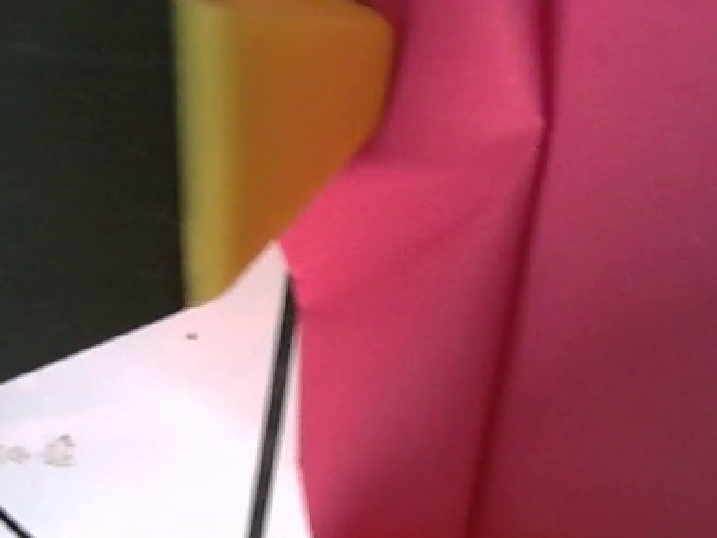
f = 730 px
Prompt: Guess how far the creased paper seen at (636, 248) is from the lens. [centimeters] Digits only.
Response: 9

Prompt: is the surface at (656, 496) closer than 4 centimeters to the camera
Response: No.

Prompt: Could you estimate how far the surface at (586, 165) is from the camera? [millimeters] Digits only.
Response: 89

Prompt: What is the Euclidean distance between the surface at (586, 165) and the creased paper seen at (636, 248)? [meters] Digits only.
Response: 0.01

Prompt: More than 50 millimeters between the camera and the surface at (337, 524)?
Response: Yes.

